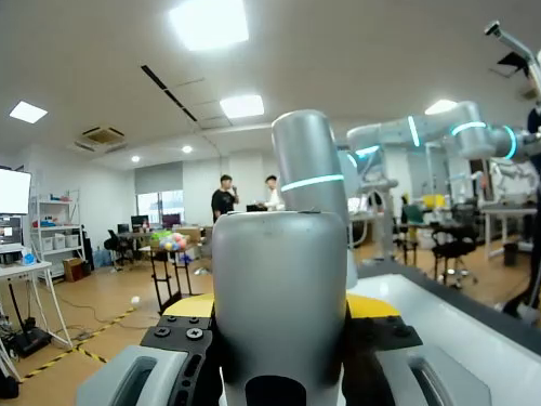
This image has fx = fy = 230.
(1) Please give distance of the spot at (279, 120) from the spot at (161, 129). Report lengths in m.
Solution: 4.00 metres
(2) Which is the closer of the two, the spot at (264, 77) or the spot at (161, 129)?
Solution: the spot at (264, 77)
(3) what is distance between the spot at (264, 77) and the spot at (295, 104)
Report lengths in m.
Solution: 0.96 metres
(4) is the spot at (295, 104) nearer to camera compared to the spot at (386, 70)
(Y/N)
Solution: N
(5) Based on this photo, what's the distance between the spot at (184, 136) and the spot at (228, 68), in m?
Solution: 2.08 metres
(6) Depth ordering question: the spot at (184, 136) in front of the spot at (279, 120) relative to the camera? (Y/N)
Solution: N
